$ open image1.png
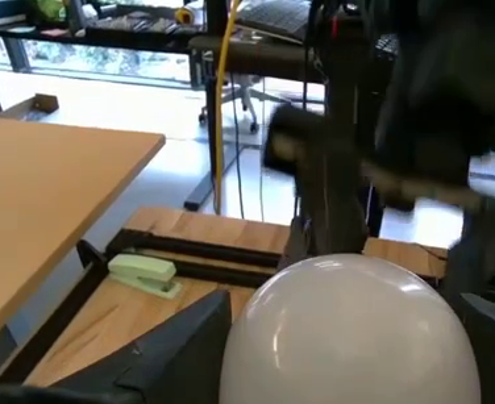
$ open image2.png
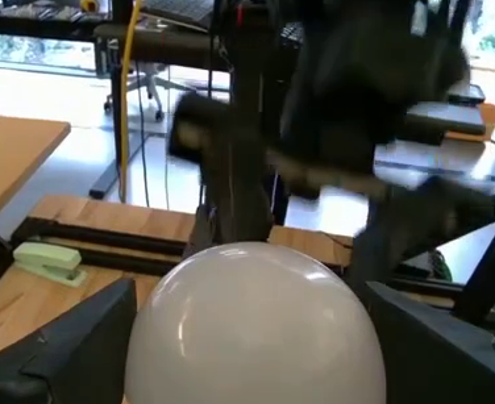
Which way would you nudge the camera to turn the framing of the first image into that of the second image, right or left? right
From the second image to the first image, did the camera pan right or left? left
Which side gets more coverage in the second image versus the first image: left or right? right
